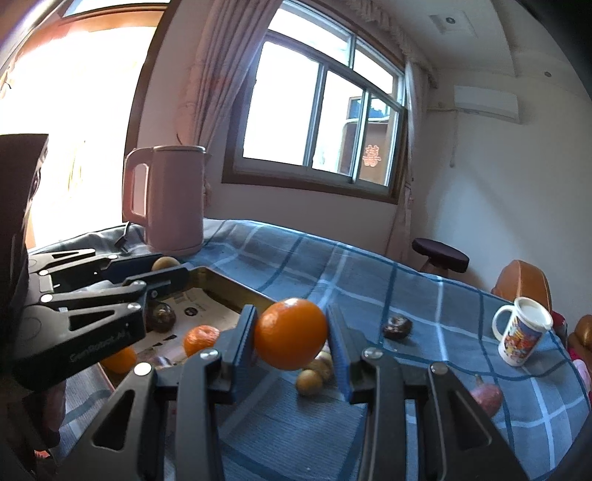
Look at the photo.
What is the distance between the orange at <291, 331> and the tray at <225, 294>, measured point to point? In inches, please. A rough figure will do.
9 in
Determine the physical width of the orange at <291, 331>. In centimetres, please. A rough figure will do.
3 cm
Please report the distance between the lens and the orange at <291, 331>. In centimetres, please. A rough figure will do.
10 cm
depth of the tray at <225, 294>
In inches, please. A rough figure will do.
12 in
